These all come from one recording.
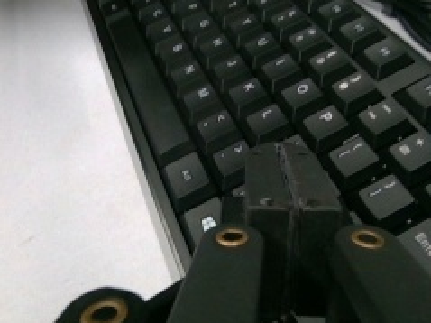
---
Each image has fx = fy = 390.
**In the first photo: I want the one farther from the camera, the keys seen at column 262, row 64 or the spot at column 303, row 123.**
The keys seen at column 262, row 64 is deeper.

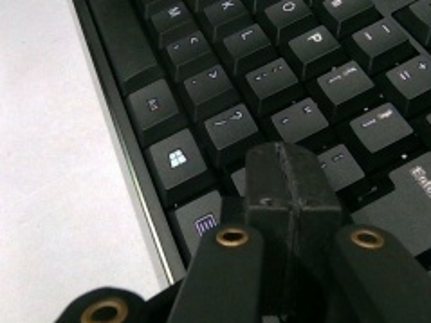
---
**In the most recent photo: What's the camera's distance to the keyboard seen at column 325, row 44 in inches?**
The keyboard seen at column 325, row 44 sits about 5.1 inches away.

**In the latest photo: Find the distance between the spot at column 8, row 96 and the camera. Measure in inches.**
Maybe 7.1 inches.

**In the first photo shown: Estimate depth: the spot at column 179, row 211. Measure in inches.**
I'd estimate 6.0 inches.

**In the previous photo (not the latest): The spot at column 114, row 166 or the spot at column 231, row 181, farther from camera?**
The spot at column 114, row 166.

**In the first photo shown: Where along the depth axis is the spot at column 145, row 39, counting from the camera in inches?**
About 8.7 inches.

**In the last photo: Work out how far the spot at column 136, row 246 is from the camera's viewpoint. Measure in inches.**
Maybe 5.2 inches.

